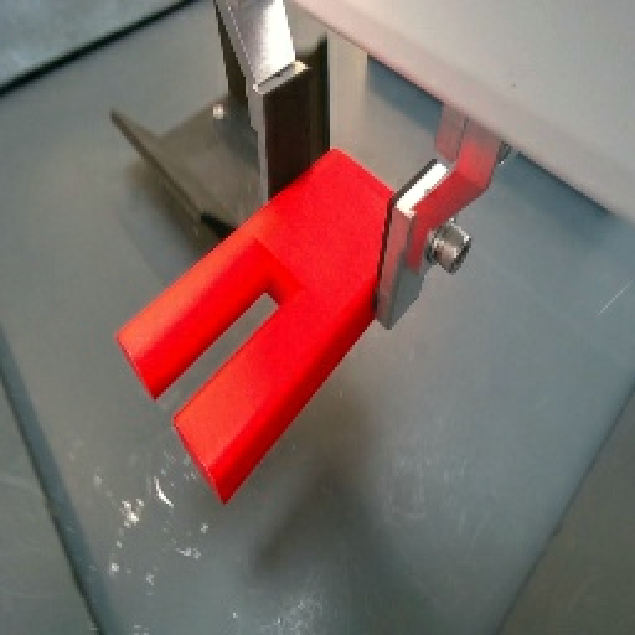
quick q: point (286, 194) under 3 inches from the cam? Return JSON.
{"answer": false}
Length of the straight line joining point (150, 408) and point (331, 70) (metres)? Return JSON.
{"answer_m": 0.280}
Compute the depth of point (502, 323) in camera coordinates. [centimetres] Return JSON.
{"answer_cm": 22.0}
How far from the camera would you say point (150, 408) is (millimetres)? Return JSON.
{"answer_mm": 207}
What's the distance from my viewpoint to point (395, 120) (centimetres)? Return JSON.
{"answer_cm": 31.7}
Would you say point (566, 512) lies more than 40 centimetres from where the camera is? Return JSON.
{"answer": false}
